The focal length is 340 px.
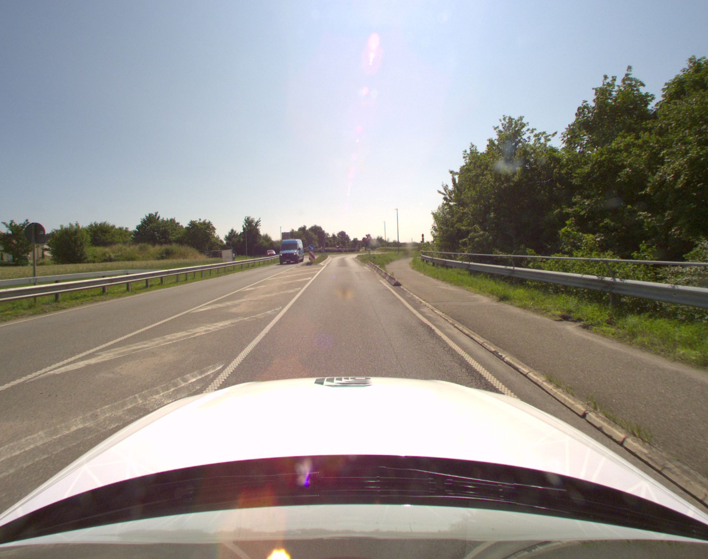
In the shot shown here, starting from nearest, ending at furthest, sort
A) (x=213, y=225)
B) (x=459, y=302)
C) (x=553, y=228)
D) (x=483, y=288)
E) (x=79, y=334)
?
(x=79, y=334)
(x=459, y=302)
(x=483, y=288)
(x=553, y=228)
(x=213, y=225)

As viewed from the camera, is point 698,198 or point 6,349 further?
point 698,198

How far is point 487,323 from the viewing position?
21.9ft

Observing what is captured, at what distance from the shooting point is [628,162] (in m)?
8.81

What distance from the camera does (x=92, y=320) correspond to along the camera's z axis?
7472 millimetres

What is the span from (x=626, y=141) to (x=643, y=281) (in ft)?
12.4

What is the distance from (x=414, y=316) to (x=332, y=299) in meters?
3.15

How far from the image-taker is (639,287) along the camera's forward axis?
651 cm

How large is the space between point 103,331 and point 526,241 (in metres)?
13.7

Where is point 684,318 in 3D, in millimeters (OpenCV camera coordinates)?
(5835, 655, 6465)

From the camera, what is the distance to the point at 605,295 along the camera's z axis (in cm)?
739

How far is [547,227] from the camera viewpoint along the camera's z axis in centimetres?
1311

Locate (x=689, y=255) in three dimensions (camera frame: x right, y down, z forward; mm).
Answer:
(5808, -437, 6249)

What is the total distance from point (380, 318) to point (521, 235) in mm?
9951

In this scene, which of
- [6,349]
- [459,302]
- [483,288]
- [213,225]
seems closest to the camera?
[6,349]

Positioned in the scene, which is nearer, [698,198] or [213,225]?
[698,198]

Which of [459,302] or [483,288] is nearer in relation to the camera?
[459,302]

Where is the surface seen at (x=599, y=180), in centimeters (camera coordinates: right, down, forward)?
(723, -292, 1027)

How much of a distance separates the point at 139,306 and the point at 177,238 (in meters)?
64.5

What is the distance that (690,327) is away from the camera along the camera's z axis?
5416mm

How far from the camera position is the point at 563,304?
7797mm

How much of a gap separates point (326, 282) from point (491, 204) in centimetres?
827

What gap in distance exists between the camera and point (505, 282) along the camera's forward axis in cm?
1198
